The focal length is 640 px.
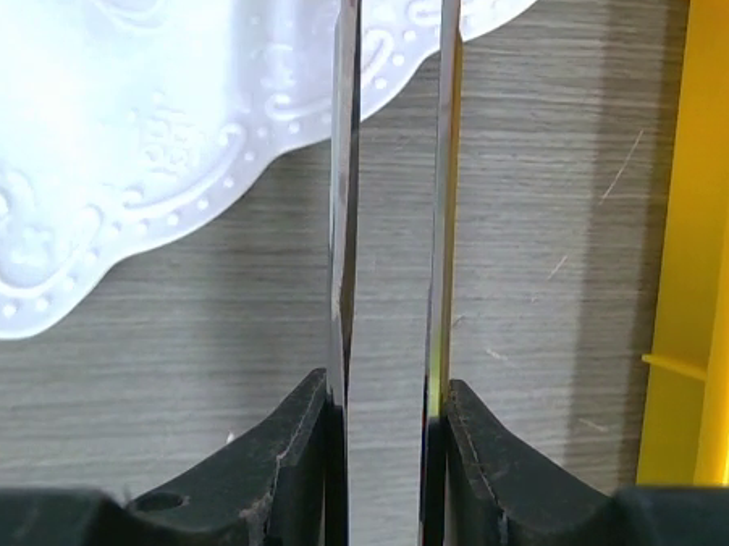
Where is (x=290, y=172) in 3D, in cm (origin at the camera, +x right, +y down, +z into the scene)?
(-2.4, -3.2, 20.9)

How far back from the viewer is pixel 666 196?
227mm

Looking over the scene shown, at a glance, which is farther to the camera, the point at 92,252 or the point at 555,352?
the point at 555,352

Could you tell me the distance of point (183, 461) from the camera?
0.685ft

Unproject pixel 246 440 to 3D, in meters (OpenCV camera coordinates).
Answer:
(-0.019, 0.026, 0.099)

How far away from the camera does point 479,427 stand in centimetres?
10.4

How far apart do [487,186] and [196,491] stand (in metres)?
0.16

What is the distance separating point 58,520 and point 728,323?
7.06 inches

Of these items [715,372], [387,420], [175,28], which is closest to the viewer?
[715,372]

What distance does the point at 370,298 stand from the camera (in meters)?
0.21

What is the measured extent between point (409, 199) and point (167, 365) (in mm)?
96

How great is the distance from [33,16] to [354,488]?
0.18 m

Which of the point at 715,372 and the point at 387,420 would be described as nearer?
the point at 715,372

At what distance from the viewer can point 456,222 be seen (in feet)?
0.71

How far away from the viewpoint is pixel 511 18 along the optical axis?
216 millimetres

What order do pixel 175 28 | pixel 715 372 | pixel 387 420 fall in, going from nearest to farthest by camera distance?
pixel 715 372
pixel 175 28
pixel 387 420

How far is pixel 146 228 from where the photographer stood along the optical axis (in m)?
0.18

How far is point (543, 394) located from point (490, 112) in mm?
102

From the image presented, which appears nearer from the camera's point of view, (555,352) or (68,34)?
(68,34)

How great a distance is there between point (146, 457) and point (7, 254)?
0.249 feet

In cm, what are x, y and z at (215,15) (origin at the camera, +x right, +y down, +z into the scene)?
(-4.4, -7.6, 19.5)

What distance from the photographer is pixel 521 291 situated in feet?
0.73

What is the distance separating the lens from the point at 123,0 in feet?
0.64
